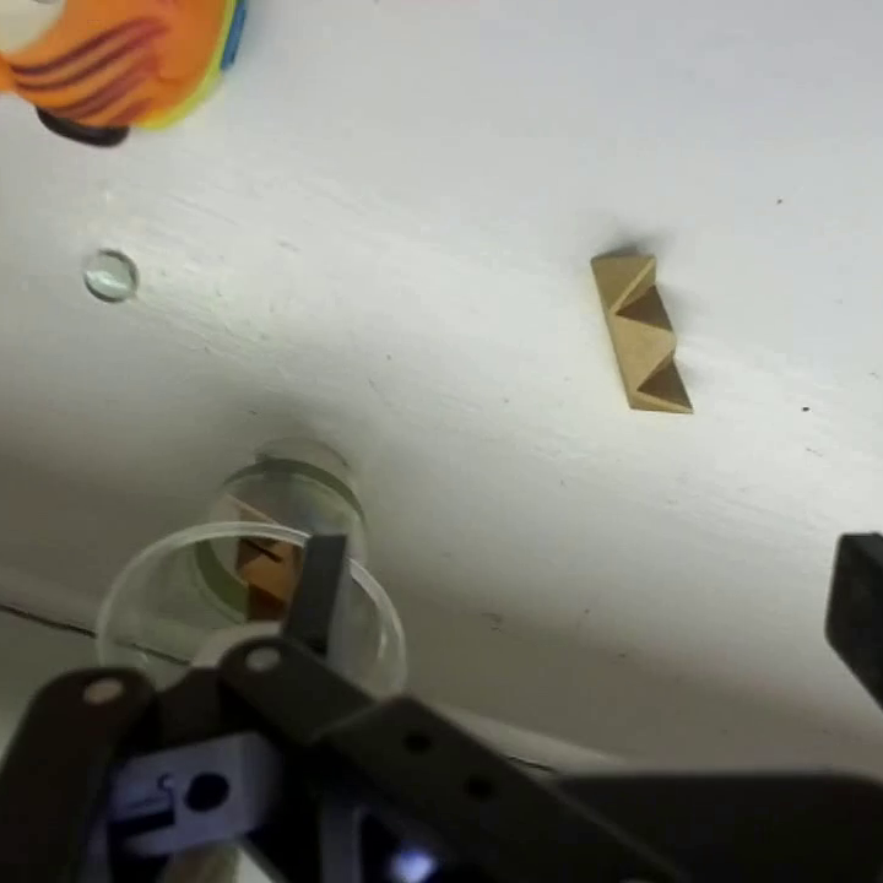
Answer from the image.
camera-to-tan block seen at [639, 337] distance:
33.1 cm
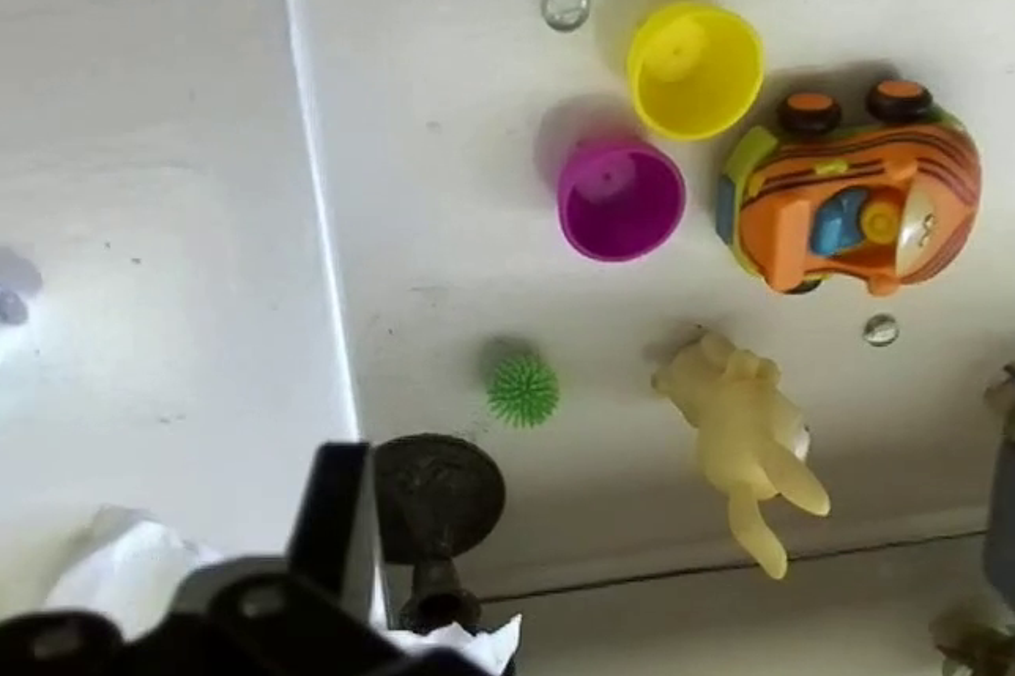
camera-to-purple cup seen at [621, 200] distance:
54.7 cm
